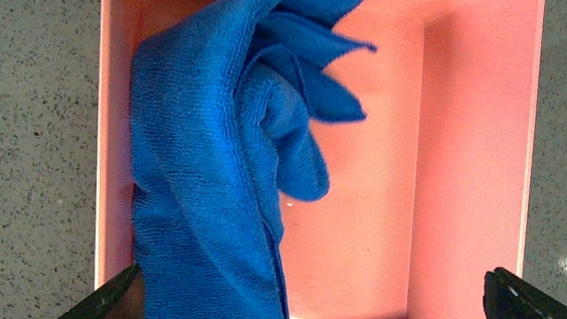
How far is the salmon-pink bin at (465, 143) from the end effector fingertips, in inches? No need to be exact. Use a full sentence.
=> From the end effector fingertips to the salmon-pink bin at (465, 143) it is 9 in.
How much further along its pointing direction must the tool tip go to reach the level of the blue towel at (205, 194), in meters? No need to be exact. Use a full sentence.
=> Looking down the gripper's axis, the fingertips are behind the blue towel at (205, 194) by 0.11 m.
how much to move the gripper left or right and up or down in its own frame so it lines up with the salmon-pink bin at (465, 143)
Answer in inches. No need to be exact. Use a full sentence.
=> The gripper should go 5 in to the right and 2 in down.
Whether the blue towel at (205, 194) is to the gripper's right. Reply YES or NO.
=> NO
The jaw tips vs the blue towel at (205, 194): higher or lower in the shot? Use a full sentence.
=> In the shot, the jaw tips appear lower than the blue towel at (205, 194).
